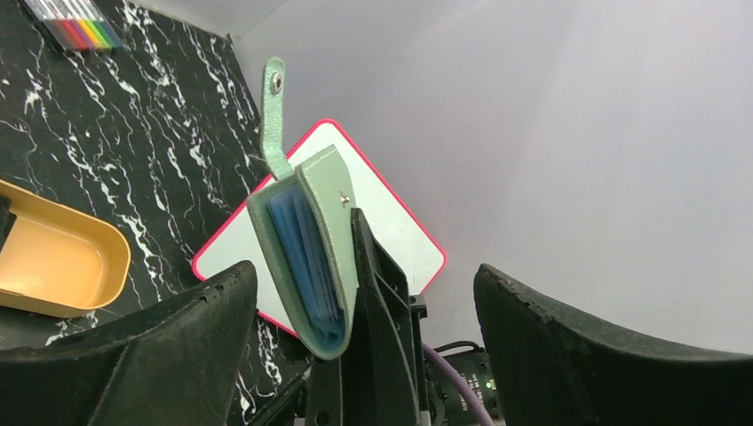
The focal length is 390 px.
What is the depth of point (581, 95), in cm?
66.4
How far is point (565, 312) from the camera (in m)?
0.090
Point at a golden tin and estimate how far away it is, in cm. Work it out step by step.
Location: (54, 262)
Opposite edges: (46, 314), (68, 207)
Apparent size = sqrt((68 - 46)**2 + (314 - 207)**2) = 109 px
Actual size ~ 11.0 cm
Depth = focal length * actual size / apparent size = 390 * 11.0 / 109 = 39.4 cm
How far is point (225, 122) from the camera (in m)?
0.753
